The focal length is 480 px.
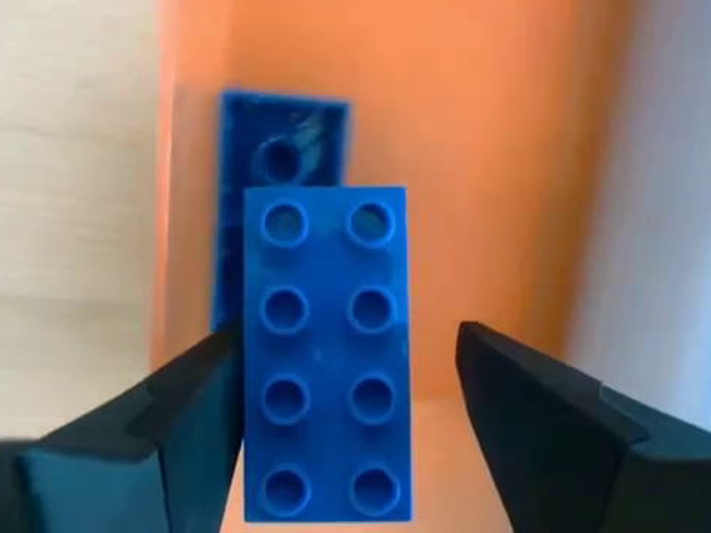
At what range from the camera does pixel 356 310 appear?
0.299ft

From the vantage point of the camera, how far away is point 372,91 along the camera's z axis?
144 mm

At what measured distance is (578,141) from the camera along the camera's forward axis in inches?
6.54

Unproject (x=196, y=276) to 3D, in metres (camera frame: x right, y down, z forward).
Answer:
(-0.049, 0.003, 0.142)

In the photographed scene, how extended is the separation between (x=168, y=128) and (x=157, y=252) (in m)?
0.036

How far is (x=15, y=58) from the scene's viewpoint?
117mm

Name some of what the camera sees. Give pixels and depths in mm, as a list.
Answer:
- blue block (326, 353): 90 mm

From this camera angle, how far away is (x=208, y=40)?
129 mm

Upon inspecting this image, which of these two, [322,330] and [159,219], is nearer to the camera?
[322,330]

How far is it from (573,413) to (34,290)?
137 mm

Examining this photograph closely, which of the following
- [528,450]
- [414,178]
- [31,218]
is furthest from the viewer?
[414,178]

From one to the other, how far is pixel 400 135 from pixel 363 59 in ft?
0.081

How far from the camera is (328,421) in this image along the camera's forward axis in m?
0.089

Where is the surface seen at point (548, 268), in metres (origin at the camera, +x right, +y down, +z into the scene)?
(0.067, 0.001, 0.173)

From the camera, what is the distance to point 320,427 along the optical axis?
0.291 ft

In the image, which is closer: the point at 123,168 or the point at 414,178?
the point at 123,168

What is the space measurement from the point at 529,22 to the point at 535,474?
0.133 meters

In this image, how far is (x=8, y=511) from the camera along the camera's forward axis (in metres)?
0.033
